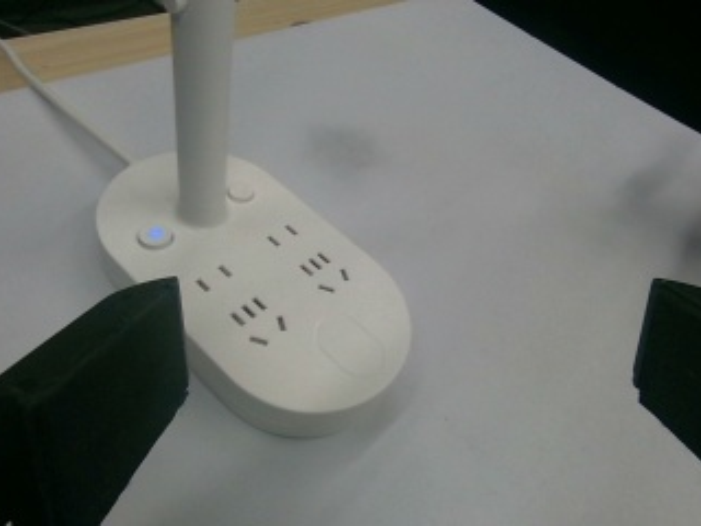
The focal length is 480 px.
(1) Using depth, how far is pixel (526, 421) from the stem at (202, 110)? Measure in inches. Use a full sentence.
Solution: Pixel (526, 421) and the stem at (202, 110) sit about 8.5 inches from each other.
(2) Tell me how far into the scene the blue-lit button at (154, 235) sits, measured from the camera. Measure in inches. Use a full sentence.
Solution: The range from the camera to the blue-lit button at (154, 235) is 9.0 inches.
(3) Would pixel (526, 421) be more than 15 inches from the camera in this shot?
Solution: no
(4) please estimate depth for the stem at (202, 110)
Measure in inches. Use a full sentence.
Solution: The camera sees the stem at (202, 110) at a depth of 7.5 inches.
